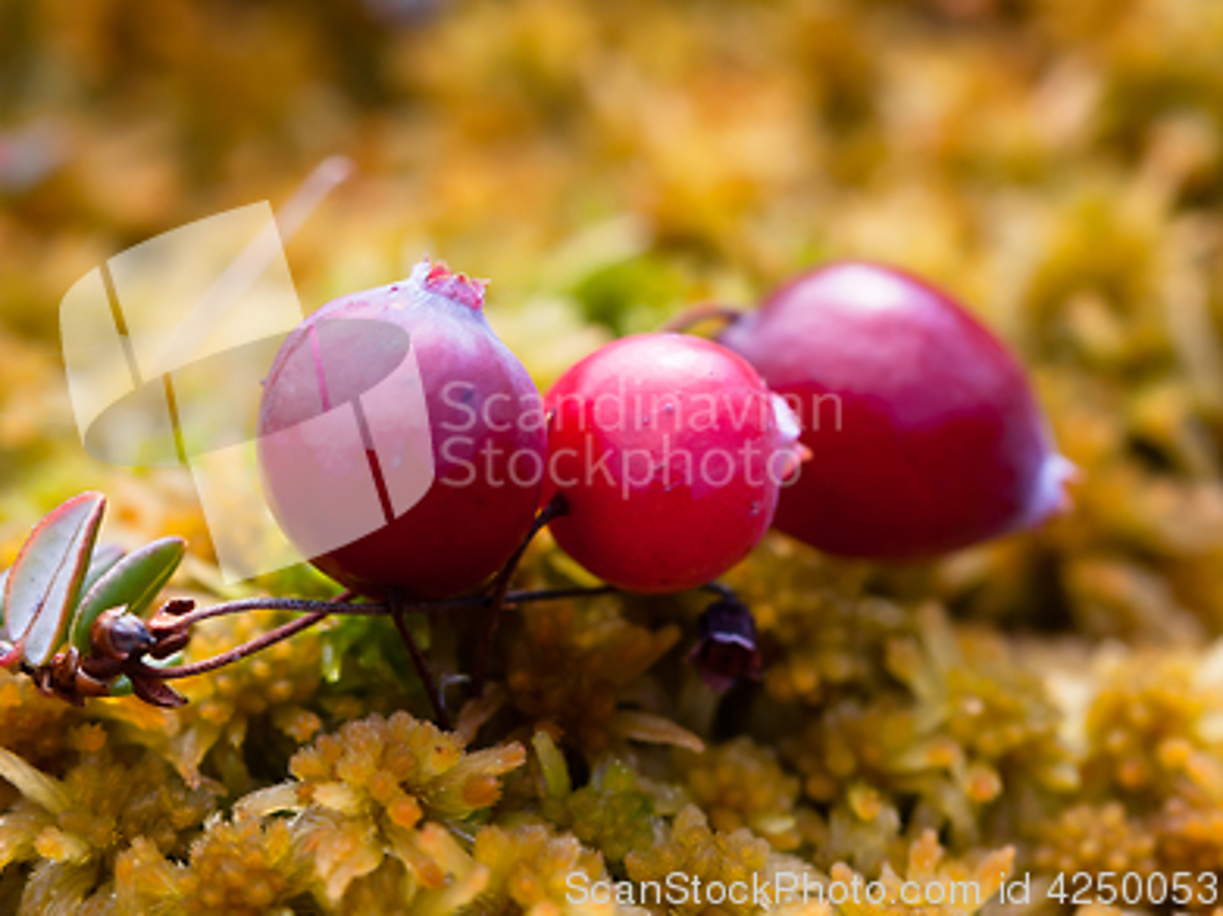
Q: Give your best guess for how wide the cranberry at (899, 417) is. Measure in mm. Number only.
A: 13
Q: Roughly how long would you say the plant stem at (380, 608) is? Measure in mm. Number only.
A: 17
